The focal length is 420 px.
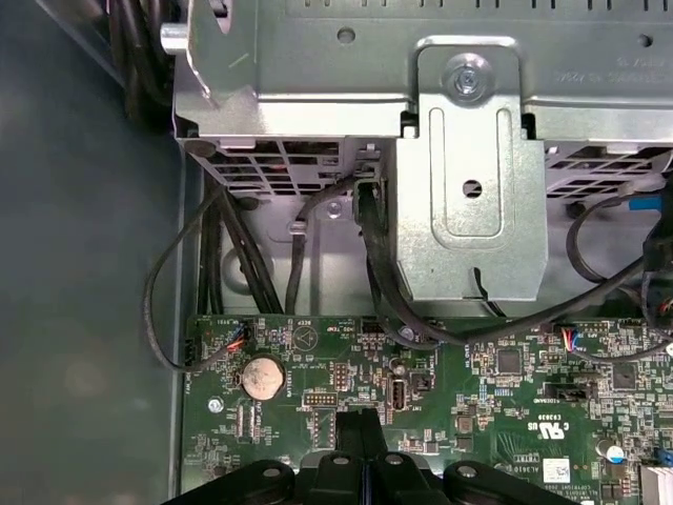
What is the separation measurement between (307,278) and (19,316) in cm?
14.1

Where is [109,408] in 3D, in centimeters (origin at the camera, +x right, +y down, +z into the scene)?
(-7.8, 5.3, 14.3)

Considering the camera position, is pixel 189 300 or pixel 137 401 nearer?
pixel 137 401

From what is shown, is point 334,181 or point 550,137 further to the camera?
point 334,181

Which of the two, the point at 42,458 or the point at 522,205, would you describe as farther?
the point at 522,205

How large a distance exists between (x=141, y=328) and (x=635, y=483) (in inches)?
9.58

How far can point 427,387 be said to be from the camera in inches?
8.08

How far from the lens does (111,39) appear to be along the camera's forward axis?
0.408ft

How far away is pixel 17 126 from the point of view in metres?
0.10

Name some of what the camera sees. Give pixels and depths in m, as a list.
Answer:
- metal drive cage (464,157): 0.134 m
- coin battery (262,376): 0.202 m

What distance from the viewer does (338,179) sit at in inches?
7.44

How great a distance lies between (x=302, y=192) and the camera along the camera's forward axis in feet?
0.71

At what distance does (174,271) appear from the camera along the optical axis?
0.20m

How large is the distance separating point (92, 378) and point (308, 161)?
10.7cm

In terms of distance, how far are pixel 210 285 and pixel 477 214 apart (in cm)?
14.9

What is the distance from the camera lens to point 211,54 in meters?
0.09

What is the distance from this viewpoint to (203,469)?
0.20m

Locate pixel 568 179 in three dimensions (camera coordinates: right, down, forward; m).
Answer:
(0.105, -0.035, 0.185)
